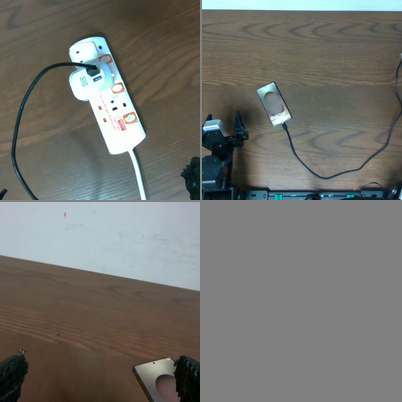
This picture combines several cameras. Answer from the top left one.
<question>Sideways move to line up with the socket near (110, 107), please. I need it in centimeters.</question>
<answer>About 4.8 centimeters to the right, I think.</answer>
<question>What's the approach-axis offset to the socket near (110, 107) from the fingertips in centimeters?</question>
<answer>Approximately 23.0 centimeters.</answer>
